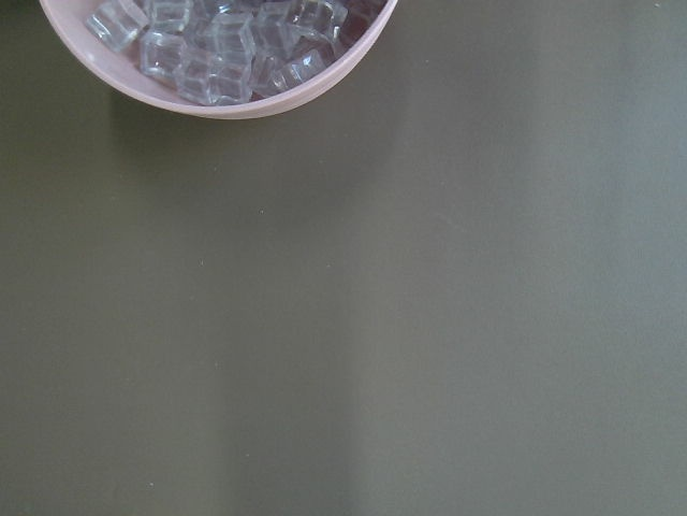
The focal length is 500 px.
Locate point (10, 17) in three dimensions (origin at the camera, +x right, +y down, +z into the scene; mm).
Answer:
(-238, -170, 350)

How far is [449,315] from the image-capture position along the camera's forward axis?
32.3 cm

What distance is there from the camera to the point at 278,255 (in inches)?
13.12

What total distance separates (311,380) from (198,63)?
8.21 inches

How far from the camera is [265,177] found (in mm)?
334

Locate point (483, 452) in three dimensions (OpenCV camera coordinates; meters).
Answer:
(0.090, 0.126, 0.321)

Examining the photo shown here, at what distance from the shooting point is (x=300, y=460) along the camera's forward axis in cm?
33.2

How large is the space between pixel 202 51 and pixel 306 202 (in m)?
0.11

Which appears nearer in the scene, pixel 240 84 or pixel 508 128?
pixel 240 84

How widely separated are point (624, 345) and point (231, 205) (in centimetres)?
27.0

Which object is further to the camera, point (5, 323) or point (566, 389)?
point (5, 323)

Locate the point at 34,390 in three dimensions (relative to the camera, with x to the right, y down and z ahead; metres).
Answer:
(-0.218, 0.094, 0.348)

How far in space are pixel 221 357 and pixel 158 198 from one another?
0.384 ft

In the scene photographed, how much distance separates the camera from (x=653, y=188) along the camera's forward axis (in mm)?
312

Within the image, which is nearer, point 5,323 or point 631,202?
point 631,202

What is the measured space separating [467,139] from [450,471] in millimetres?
216

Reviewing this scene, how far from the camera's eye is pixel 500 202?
32.0 cm

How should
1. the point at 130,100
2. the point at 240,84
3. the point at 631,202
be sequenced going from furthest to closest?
the point at 130,100 > the point at 631,202 > the point at 240,84

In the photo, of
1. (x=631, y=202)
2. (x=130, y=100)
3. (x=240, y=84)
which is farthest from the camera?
(x=130, y=100)

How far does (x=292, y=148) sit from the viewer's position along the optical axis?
33.2cm

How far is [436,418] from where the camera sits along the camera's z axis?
12.74 inches

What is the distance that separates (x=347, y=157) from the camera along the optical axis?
32.9 centimetres

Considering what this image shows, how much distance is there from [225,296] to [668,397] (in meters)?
0.29
